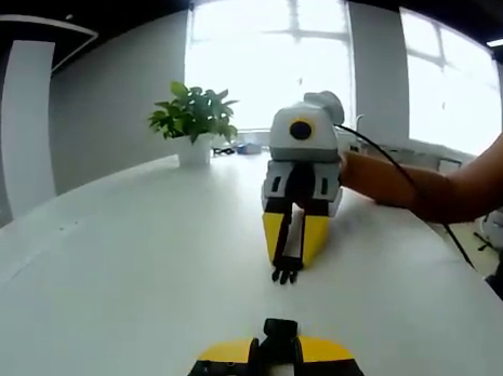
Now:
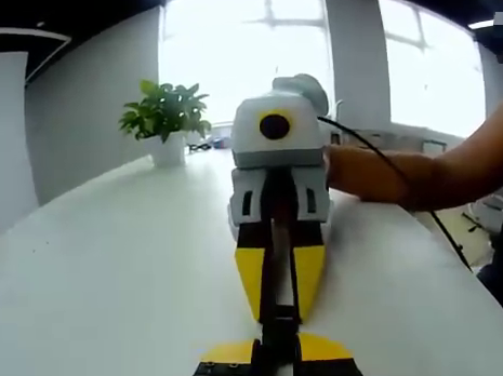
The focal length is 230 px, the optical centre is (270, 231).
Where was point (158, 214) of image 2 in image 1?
[188, 204]
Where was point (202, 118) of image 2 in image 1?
[230, 123]
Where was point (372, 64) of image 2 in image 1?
[393, 80]
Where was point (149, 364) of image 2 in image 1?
[182, 316]
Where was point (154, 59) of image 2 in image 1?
[181, 62]
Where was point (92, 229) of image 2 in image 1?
[122, 213]
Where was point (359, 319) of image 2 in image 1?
[368, 290]
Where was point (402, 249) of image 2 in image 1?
[408, 243]
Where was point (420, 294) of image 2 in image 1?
[421, 277]
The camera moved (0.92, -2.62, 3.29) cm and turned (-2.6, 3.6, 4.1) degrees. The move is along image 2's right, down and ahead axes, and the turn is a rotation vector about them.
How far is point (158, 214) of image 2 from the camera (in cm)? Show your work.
In image 1: (188, 204)
Lens distortion: too large to triangulate
Estimated depth ~ 33.7 cm
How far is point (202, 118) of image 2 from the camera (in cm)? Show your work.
In image 1: (230, 123)
Lens distortion: too large to triangulate
Estimated depth ~ 77.8 cm
